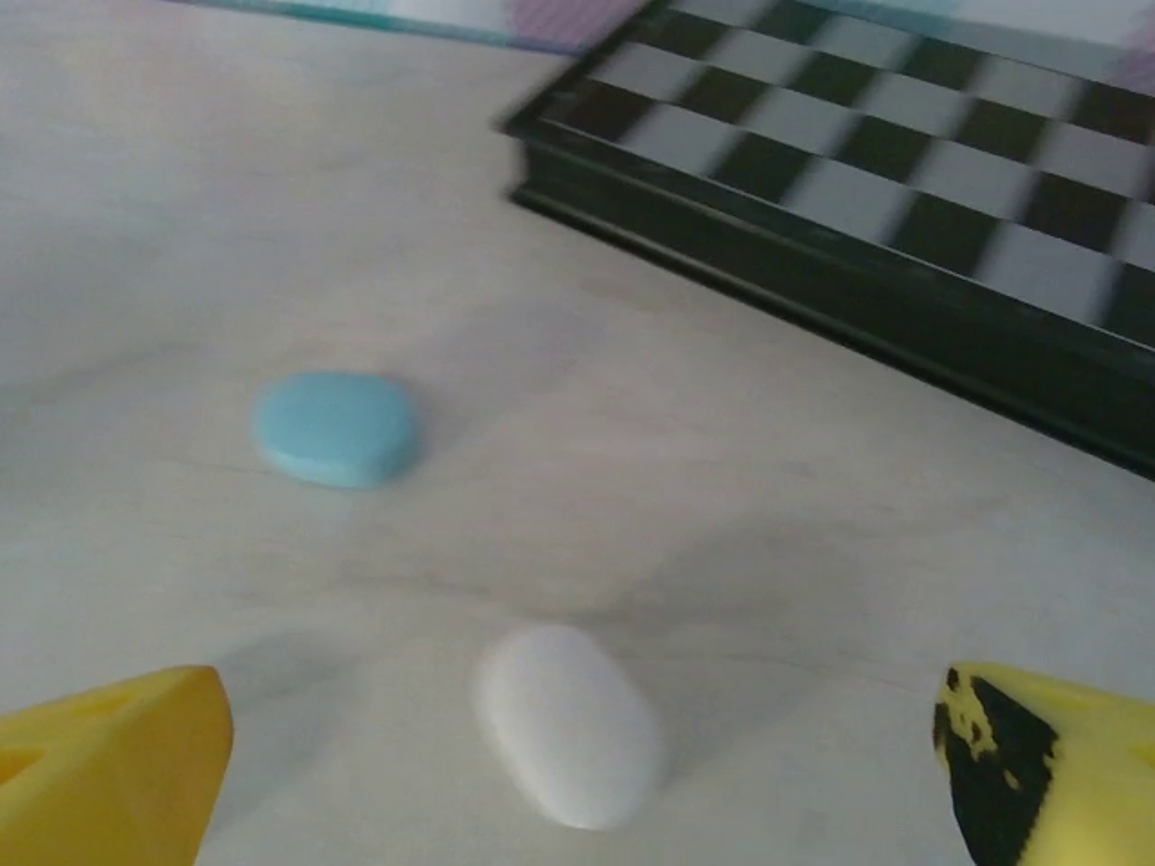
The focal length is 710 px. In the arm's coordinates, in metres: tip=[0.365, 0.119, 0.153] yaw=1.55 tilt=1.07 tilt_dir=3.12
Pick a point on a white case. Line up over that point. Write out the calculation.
White case: at (569, 724)
Where the gripper would land: (581, 819)
Offset right in the picture: about -0.002 m
Offset up in the picture: about 0.024 m
Picture right, in the arm's axes = (cos(yaw), sin(yaw)) = (cos(1.55), sin(1.55)) = (0.021, 1.000)
Picture up, in the arm's axes = (-sin(yaw), cos(yaw)) = (-1.000, 0.021)
Move = offset right * picture right + offset up * picture up = -0.002 * (0.021, 1.000) + 0.024 * (-1.000, 0.021) = (-0.024, -0.001) m
Target = tip + move = (0.365, 0.119) + (-0.024, -0.001) = (0.341, 0.118) m
Distance to move = sqrt((-0.024)^2 + (-0.001)^2) = 0.024 m
Lined up to begin with (within 0.02 m)? 0.024 >= 0.02, so no
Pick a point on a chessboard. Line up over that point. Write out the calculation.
Chessboard: at (867, 201)
Where the gripper would land: (581, 819)
Offset right in the picture: about 0.123 m
Offset up in the picture: about 0.223 m
Picture right, in the arm's axes = (cos(yaw), sin(yaw)) = (cos(1.55), sin(1.55)) = (0.021, 1.000)
Picture up, in the arm's axes = (-sin(yaw), cos(yaw)) = (-1.000, 0.021)
Move = offset right * picture right + offset up * picture up = 0.123 * (0.021, 1.000) + 0.223 * (-1.000, 0.021) = (-0.220, 0.128) m
Target = tip + move = (0.365, 0.119) + (-0.220, 0.128) = (0.145, 0.247) m
Distance to move = sqrt((-0.220)^2 + 0.128^2) = 0.255 m
Lined up to begin with (within 0.02 m)? 0.255 >= 0.02, so no
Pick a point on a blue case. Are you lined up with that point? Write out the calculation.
Blue case: at (338, 428)
Where the gripper would land: (581, 819)
Offset right in the picture: about -0.086 m
Offset up in the picture: about 0.127 m
Picture right, in the arm's axes = (cos(yaw), sin(yaw)) = (cos(1.55), sin(1.55)) = (0.021, 1.000)
Picture up, in the arm's axes = (-sin(yaw), cos(yaw)) = (-1.000, 0.021)
Move = offset right * picture right + offset up * picture up = -0.086 * (0.021, 1.000) + 0.127 * (-1.000, 0.021) = (-0.129, -0.083) m
Target = tip + move = (0.365, 0.119) + (-0.129, -0.083) = (0.236, 0.036) m
Distance to move = sqrt((-0.129)^2 + (-0.083)^2) = 0.153 m
Lined up (within 0.02 m)? 0.153 >= 0.02, so no
